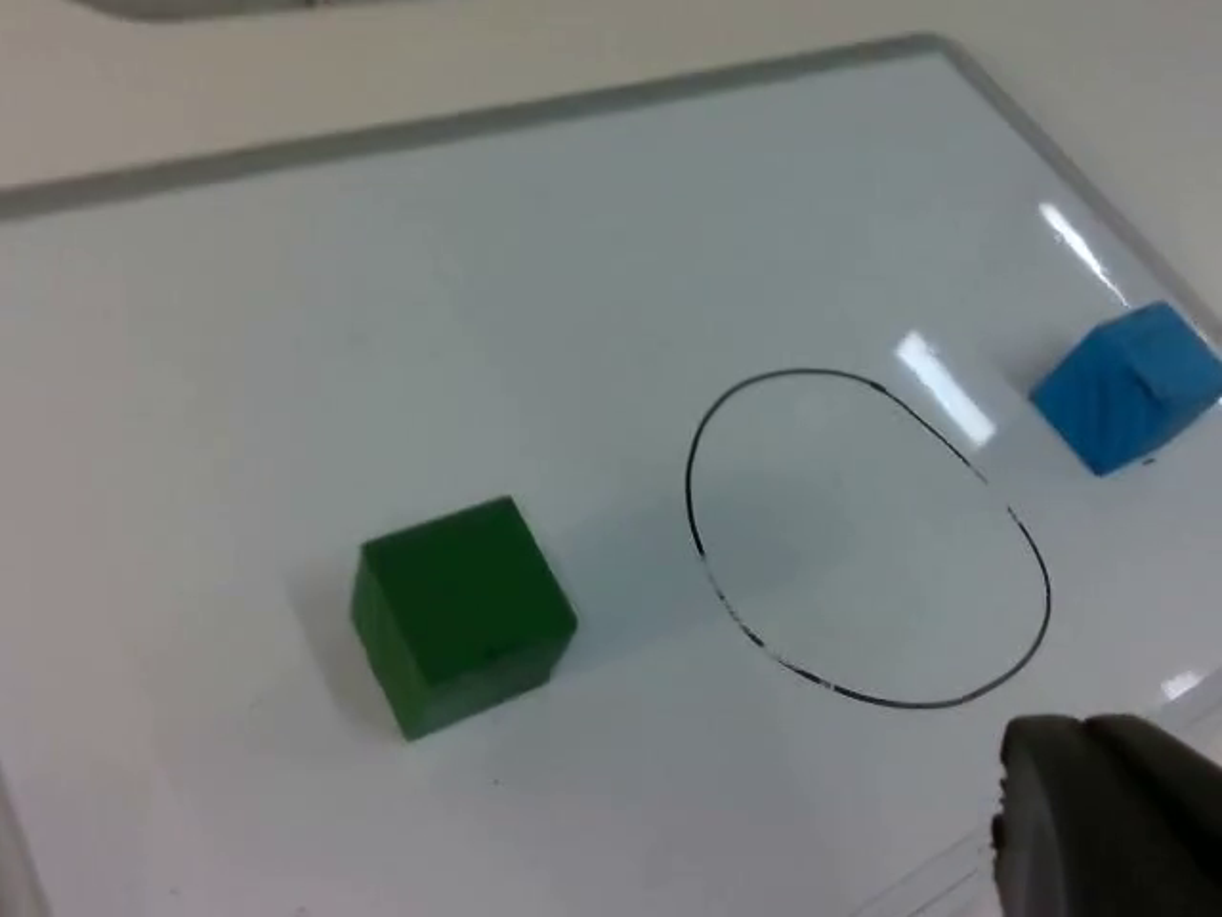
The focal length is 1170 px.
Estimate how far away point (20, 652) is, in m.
0.345
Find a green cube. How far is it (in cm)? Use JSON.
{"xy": [463, 616], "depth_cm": 33.3}
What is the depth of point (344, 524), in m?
0.397
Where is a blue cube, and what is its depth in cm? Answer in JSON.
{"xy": [1129, 388], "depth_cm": 48.5}
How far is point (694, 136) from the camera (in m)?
0.567
